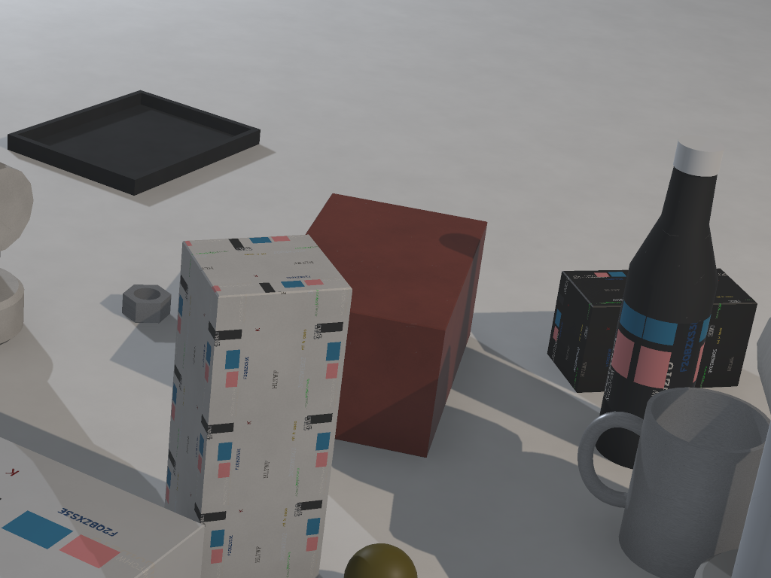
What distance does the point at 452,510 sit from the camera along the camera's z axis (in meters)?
1.03

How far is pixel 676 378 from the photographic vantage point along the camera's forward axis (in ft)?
3.54

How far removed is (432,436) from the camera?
1104 millimetres

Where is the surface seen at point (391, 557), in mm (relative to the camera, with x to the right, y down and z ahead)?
(3, 152, 907)

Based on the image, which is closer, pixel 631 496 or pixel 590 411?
pixel 631 496

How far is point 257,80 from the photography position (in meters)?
1.78

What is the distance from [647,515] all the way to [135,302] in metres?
0.44

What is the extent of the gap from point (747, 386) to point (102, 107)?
71.6cm

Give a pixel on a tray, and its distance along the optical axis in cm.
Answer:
(134,141), 155.5 cm

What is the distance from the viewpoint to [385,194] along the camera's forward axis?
4.972 feet

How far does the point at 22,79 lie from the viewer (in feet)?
5.55

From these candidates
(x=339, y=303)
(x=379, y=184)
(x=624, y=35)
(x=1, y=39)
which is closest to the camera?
(x=339, y=303)

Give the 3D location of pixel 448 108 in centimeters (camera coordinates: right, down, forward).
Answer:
(6.9, -19.9, 176.6)

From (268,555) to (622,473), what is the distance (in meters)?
0.30

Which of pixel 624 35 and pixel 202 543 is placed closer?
pixel 202 543

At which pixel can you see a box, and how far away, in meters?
(400,314), 1.060 meters

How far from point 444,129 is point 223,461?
0.89 metres

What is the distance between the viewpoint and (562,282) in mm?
1221

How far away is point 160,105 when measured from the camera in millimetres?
1641
